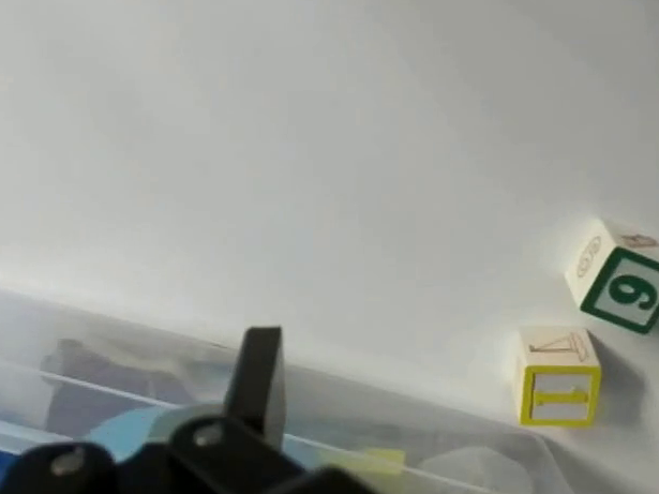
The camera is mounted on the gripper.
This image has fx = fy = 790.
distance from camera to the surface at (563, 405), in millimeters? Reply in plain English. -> The camera sees the surface at (563, 405) at a depth of 314 millimeters.
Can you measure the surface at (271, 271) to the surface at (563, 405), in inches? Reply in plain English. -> The real-world distance between the surface at (271, 271) and the surface at (563, 405) is approximately 5.2 inches.
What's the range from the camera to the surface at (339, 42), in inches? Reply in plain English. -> Seen from the camera, the surface at (339, 42) lies at a depth of 11.6 inches.
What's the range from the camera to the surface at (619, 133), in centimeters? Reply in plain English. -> The camera is separated from the surface at (619, 133) by 29.9 centimeters.
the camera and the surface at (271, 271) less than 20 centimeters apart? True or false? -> false
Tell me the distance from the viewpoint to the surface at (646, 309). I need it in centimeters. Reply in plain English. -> The surface at (646, 309) has a depth from the camera of 30.5 centimeters.
